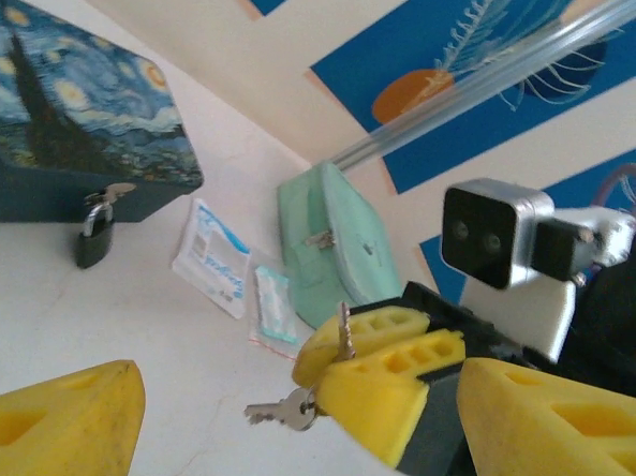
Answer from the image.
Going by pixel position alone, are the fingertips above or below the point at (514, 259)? In the camera image, the fingertips are below the point at (514, 259).
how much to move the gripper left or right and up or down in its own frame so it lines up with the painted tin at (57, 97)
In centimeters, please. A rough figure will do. The alignment correction needed for the painted tin at (57, 97) in gripper coordinates is 15 cm left and 3 cm up.
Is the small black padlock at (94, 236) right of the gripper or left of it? For the small black padlock at (94, 236), it's left.
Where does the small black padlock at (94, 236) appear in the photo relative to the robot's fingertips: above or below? The small black padlock at (94, 236) appears above the robot's fingertips in the photo.
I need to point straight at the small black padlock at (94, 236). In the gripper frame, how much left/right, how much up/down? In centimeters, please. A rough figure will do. Move the gripper 14 cm left and 7 cm down.
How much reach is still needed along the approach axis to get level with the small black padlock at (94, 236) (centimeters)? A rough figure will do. 20 cm from the fingertips.
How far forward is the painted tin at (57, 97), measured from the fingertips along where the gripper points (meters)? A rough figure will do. 0.20 m ahead.
